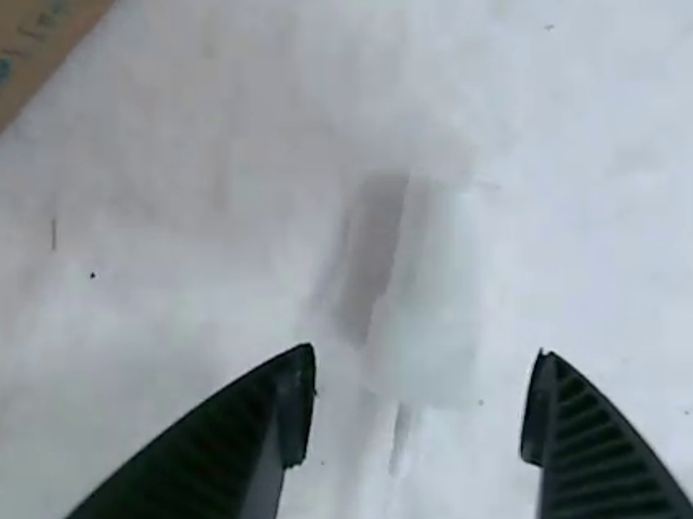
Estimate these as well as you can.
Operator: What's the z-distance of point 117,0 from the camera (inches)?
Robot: 6.3
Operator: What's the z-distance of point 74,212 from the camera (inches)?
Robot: 6.6
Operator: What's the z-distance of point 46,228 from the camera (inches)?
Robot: 6.6
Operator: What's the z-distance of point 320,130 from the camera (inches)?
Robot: 6.6
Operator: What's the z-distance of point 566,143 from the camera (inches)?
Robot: 6.7
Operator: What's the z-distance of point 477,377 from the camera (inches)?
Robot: 6.9
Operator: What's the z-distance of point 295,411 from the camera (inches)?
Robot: 5.0
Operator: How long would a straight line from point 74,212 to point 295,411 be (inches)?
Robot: 2.9
